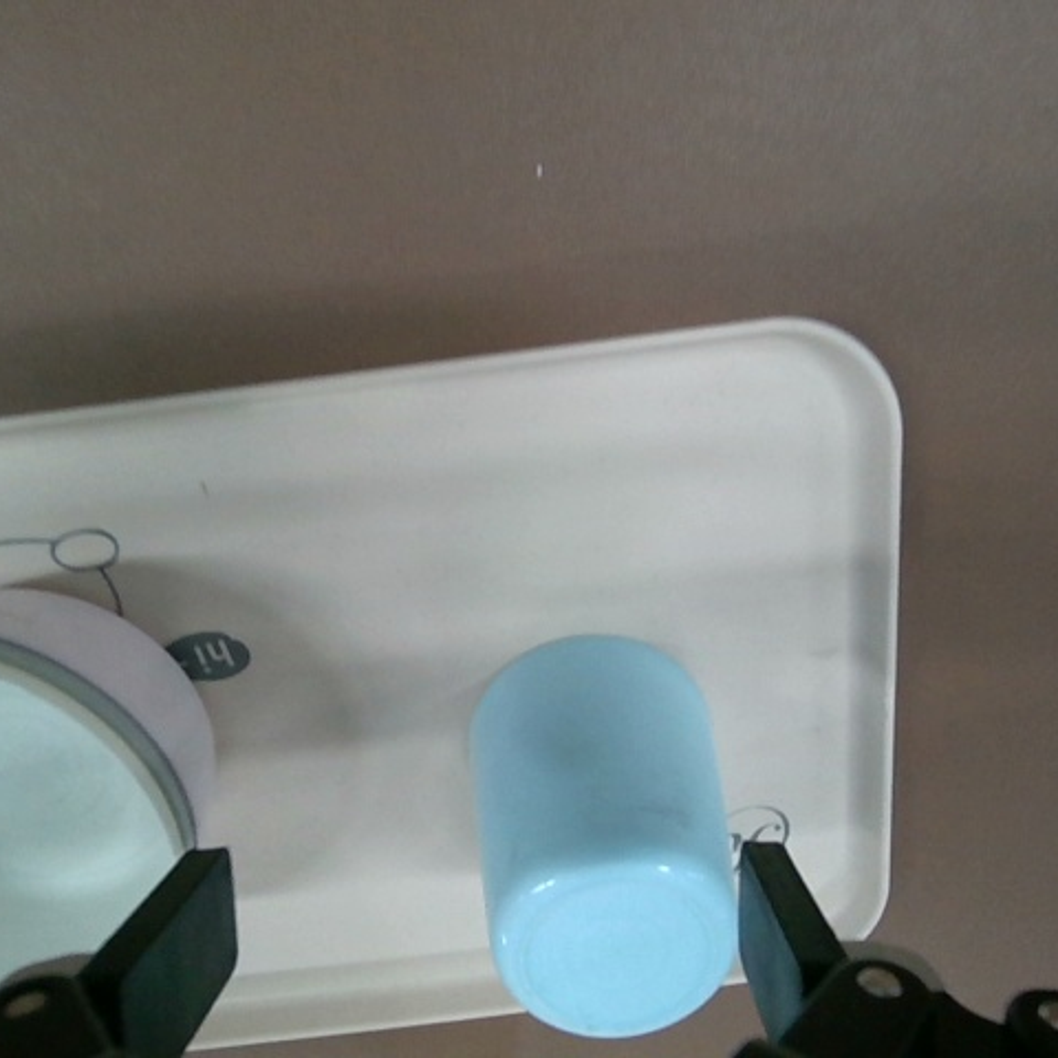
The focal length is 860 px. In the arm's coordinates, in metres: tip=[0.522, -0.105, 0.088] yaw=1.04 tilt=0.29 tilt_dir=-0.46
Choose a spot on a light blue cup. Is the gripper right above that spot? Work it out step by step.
Light blue cup: pixel (605, 836)
Where the gripper would land: (501, 634)
Gap right in the picture ≈ 0.023 m
Gap up in the picture ≈ -0.008 m
Picture right, in the arm's axes = (cos(yaw), sin(yaw)) = (cos(1.04), sin(1.04)) = (0.506, 0.862)
Picture up, in the arm's axes = (-sin(yaw), cos(yaw)) = (-0.862, 0.506)
Move = gap right * picture right + gap up * picture up = 0.023 * (0.506, 0.862) + (-0.008) * (-0.862, 0.506) = (0.019, 0.016) m
Goal = tip + move = (0.522, -0.105) + (0.019, 0.016) = (0.541, -0.089) m
Distance to move = sqrt(0.019^2 + 0.016^2) = 0.025 m
Lined up (within 0.02 m)? 0.025 >= 0.02, so no
